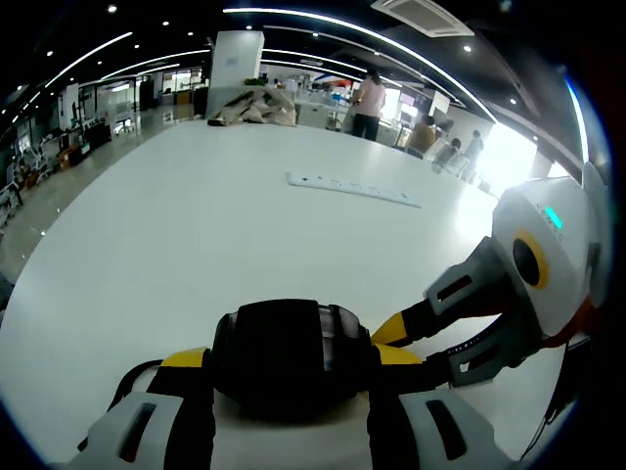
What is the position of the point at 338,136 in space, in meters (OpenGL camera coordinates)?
(0.156, 0.456, -0.753)

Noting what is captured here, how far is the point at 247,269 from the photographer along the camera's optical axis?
198 mm

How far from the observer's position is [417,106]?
250.5 cm

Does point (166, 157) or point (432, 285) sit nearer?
point (432, 285)

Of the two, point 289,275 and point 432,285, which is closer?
point 432,285

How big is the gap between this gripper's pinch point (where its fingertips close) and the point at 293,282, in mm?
87

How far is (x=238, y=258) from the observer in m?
0.20

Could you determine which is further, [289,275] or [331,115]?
[331,115]

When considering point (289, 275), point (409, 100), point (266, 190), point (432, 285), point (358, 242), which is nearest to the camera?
point (432, 285)

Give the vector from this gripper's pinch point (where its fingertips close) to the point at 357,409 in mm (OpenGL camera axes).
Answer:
(39, -63, -3)

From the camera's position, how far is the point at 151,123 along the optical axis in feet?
9.91

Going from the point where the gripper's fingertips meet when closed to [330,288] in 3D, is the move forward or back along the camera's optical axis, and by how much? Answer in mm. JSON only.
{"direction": "forward", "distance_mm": 85}

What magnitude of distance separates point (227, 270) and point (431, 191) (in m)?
0.60

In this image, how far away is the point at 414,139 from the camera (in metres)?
2.38

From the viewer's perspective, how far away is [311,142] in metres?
0.58

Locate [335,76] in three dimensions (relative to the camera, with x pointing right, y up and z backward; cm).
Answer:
(102.5, 511.5, -458.0)

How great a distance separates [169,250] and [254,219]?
0.11 meters

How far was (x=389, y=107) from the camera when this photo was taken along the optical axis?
2.84m

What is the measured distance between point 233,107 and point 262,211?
81.8 cm

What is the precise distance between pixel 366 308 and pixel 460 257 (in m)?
0.25

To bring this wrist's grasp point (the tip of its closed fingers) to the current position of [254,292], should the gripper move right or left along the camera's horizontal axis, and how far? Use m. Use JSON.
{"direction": "left", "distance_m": 0.045}

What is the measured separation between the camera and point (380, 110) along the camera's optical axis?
212.1cm

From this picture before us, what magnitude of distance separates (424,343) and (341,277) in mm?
114

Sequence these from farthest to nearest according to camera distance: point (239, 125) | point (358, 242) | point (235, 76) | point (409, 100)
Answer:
point (235, 76) → point (409, 100) → point (239, 125) → point (358, 242)

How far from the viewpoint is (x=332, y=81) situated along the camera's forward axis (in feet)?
15.29

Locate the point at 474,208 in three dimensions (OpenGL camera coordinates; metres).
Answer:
(0.671, 0.156, -0.581)
